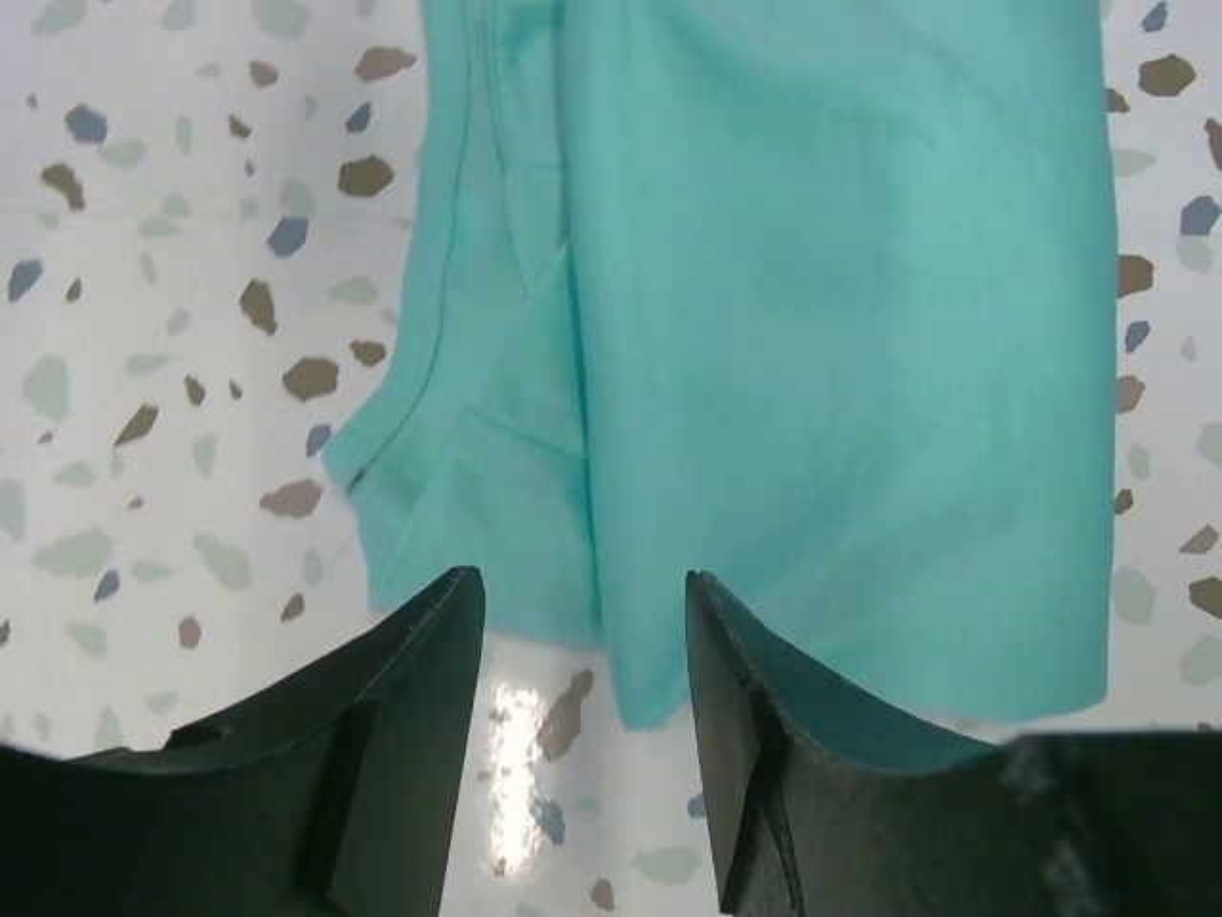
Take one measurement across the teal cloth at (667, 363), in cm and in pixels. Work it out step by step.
Real span ≈ 21.6 cm
Edge pixels: (392, 363), (1114, 363)
Span in pixels = 1114 − 392 = 722 px
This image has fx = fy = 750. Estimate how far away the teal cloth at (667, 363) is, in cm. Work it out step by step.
Depth = focal length × real span / span in pixels = 750 × 21.6 / 722 = 22.4 cm
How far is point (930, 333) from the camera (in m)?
0.204
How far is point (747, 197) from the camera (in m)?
0.219
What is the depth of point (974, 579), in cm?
20.0
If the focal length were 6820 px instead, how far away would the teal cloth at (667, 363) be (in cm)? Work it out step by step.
Depth = focal length × real span / span in pixels = 6820 × 21.6 / 722 = 204.0 cm
